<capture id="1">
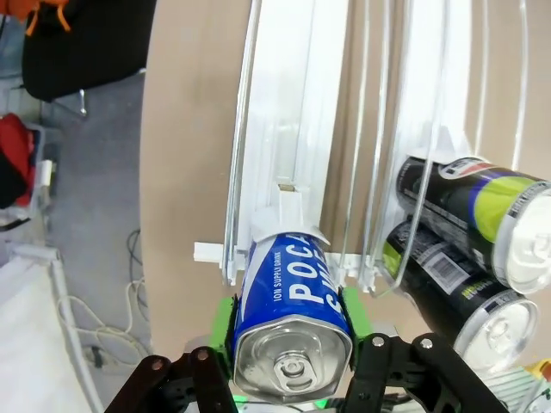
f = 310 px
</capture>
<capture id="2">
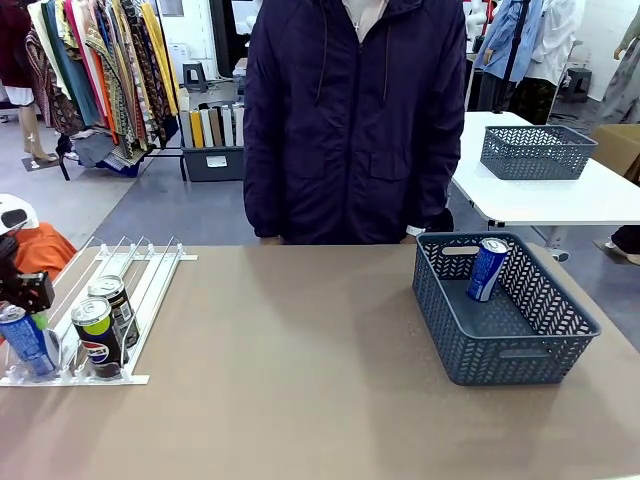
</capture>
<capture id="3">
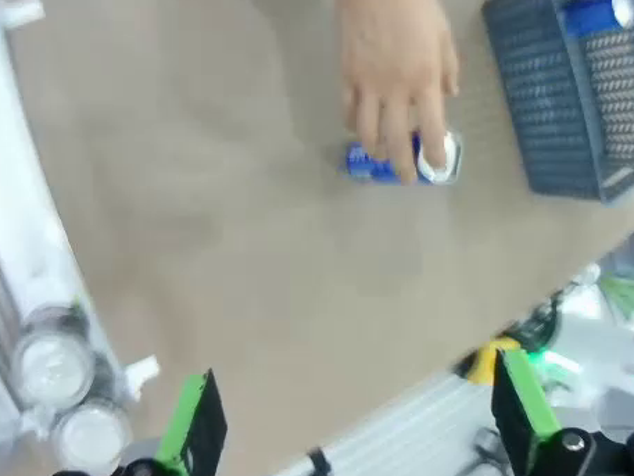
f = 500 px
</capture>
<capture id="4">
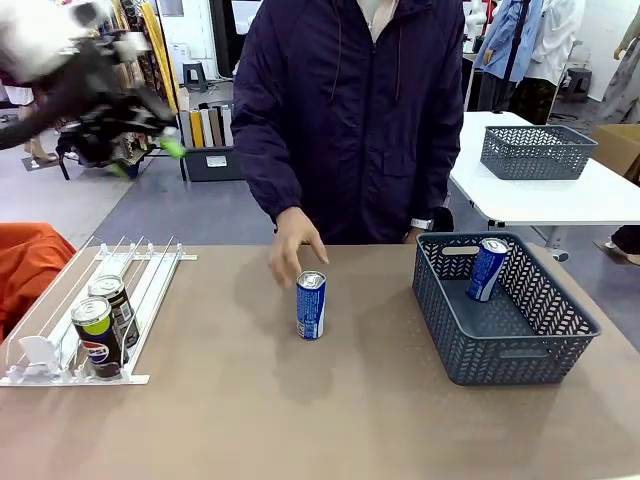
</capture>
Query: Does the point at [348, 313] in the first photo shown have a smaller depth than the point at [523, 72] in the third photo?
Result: Yes
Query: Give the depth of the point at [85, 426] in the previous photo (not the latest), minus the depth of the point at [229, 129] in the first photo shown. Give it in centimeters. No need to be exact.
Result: 7
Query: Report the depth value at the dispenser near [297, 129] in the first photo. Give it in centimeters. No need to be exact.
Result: 23
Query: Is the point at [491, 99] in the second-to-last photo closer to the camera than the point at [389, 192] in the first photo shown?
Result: No
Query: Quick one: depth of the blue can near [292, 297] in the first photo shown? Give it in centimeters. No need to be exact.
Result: 11
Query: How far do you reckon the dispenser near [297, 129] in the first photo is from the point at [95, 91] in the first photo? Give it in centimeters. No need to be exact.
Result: 116
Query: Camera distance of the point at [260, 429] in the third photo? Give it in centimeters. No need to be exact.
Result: 52
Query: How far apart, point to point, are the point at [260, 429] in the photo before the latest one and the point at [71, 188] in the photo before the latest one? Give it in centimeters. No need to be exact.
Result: 32
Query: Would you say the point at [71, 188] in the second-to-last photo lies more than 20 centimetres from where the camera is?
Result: Yes
